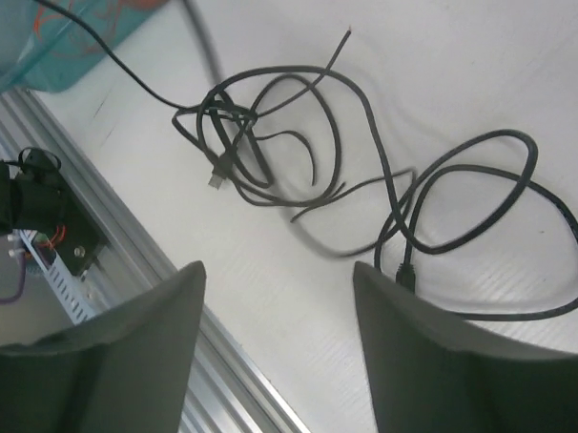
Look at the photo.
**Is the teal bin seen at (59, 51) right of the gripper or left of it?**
left

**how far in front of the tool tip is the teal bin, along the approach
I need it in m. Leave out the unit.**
0.353

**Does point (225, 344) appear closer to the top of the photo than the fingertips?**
no

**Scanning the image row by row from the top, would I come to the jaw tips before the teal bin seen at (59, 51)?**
no

